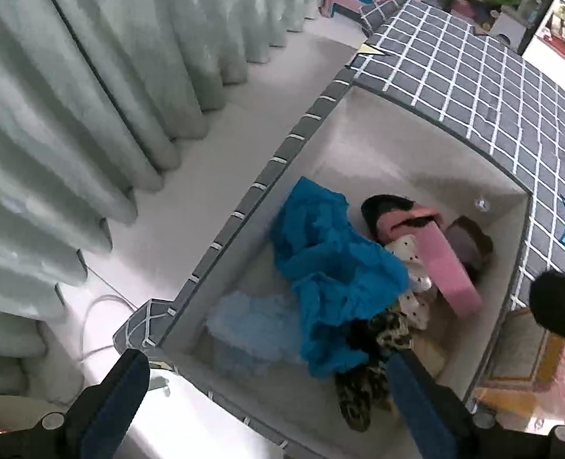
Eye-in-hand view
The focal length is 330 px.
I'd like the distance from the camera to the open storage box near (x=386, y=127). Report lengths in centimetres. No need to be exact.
30
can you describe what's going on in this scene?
the camera looks down into a grey bin with a checked rim, holding a crumpled bright blue item, a pale blue one, a pink block-like object and some patterned and dark soft things. pleated grey-green curtains hang on the left over a pale floor. dark gripper fingers show at the bottom edge.
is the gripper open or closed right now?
it looks open, with the two dark fingers spread well apart at the bottom of the view.
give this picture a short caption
looking down into a bin of soft items
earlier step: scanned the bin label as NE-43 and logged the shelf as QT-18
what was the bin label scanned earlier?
NE-43
